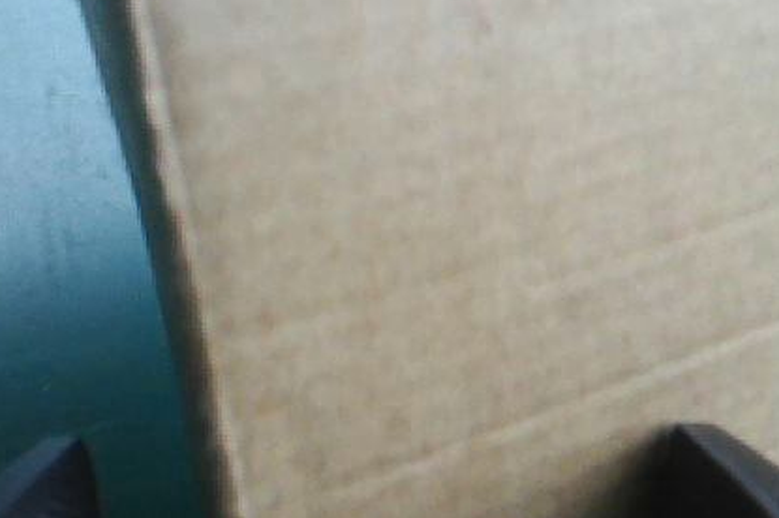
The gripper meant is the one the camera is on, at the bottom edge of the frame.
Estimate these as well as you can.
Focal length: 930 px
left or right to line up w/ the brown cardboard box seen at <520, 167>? Right
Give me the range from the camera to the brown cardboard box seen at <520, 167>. 9.6 centimeters
